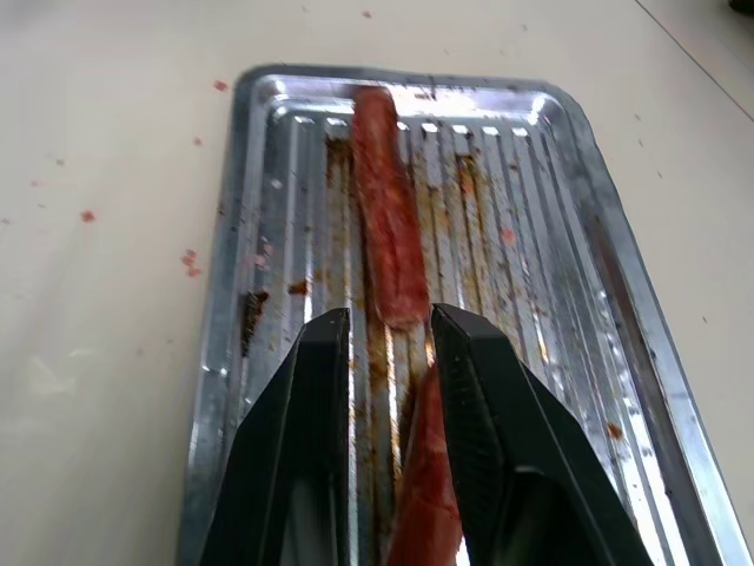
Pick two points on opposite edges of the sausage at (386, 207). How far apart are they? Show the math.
Real span: about 1.8 cm
Endpoints: (362, 211), (415, 203)
Span in the image = sqrt((415 - 362)^2 + (211 - 203)^2) = 54 px
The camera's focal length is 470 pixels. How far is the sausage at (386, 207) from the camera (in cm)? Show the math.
Distance = focal length * real span / span in the image = 470 * 1.8 / 54 = 15.7 cm
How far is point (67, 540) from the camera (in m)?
0.12
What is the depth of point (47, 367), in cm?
14.1
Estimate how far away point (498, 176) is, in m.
0.19
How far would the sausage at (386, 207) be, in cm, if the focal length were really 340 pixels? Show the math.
Distance = focal length * real span / span in the image = 340 * 1.8 / 54 = 11.3 cm
